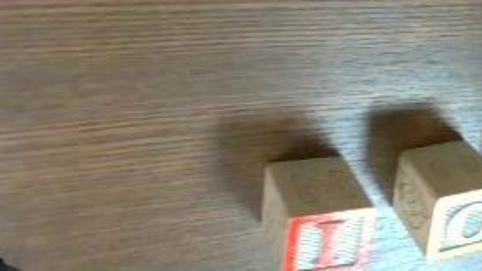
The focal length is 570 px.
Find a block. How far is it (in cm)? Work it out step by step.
Location: (449, 185)
Opposite edges: (442, 145), (462, 253)
Span in the image = √((462 - 442)² + (253 - 145)²) = 110 px
True span ≈ 4.0 cm
Distance = focal length × true span / span in the image = 570 × 4.0 / 110 = 20.7 cm
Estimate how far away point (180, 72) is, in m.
0.176
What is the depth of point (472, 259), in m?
0.262
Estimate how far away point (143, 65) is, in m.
0.172
